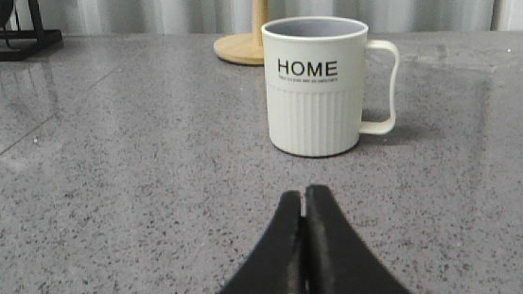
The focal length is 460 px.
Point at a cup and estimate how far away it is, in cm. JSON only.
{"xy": [314, 54], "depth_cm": 33.4}
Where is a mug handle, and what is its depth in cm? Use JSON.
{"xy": [373, 128], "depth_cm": 38.7}
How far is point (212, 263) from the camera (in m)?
0.254
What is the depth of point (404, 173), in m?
0.345
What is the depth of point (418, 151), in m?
0.377
